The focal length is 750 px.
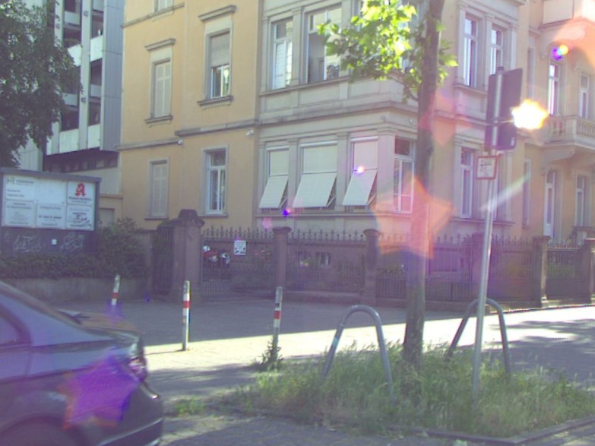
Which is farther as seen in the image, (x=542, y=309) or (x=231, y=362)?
(x=542, y=309)

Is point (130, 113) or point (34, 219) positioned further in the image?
point (130, 113)

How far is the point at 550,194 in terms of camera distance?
97.0 ft

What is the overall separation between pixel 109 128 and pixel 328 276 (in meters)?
28.7

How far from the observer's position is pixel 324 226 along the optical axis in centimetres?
2293

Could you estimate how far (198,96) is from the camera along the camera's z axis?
88.1ft

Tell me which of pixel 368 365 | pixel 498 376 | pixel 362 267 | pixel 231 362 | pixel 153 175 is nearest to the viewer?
pixel 368 365

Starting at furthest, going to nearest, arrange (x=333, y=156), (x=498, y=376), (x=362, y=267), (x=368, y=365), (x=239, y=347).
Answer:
(x=333, y=156), (x=362, y=267), (x=239, y=347), (x=498, y=376), (x=368, y=365)

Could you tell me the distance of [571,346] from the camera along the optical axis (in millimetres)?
12440

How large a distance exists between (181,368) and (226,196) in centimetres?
1723

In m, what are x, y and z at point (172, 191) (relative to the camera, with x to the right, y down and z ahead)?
(-4.96, -1.19, 29.43)

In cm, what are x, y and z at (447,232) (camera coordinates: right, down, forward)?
(433, 30, 2302)

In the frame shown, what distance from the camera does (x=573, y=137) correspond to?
92.7ft

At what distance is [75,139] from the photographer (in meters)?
49.3

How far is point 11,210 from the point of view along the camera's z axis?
15.6 m

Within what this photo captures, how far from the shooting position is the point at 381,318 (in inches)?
275

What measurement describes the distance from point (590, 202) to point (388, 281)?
1585 centimetres

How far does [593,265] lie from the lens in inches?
902

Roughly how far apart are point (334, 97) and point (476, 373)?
51.6 feet

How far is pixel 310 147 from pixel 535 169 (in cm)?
936

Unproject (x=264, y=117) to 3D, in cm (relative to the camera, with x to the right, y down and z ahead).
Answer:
(-113, -329, 2457)

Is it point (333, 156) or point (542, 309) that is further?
point (333, 156)

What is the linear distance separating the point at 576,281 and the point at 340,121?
26.8 feet
